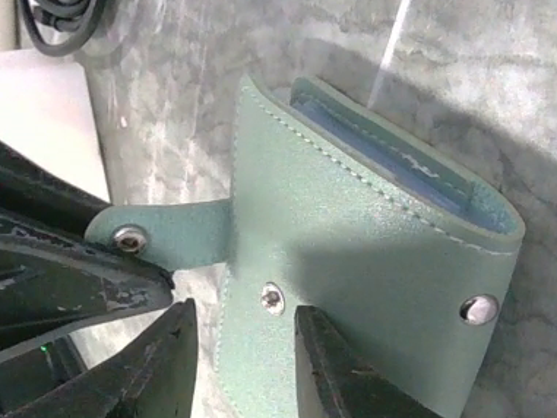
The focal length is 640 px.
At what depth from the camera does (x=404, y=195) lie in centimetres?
11.5

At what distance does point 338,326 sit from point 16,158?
0.097 m

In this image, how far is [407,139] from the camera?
12.6 cm

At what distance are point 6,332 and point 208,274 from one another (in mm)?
83

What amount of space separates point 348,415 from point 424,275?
0.043 meters

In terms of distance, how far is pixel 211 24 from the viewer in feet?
0.644

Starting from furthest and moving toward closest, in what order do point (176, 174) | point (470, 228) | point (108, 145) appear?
1. point (108, 145)
2. point (176, 174)
3. point (470, 228)

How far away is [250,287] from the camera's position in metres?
0.167

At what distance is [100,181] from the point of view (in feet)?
1.086

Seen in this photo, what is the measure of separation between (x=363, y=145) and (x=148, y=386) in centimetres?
6.5

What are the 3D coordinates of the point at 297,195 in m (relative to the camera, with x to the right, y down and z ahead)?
(0.004, -0.003, 0.141)

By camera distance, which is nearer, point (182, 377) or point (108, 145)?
point (182, 377)

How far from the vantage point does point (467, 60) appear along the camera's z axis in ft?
0.376

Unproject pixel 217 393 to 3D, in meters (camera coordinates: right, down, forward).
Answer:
(-0.026, 0.078, 0.265)

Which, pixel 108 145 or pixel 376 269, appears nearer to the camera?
pixel 376 269

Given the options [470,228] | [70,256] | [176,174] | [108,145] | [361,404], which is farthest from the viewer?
[108,145]

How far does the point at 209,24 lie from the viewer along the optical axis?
198mm

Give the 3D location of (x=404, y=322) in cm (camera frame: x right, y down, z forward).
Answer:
(2.4, 2.2, 12.3)

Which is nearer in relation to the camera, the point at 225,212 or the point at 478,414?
the point at 478,414

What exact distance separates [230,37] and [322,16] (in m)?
0.047

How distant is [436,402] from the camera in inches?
4.92

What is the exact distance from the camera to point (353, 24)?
5.47 inches
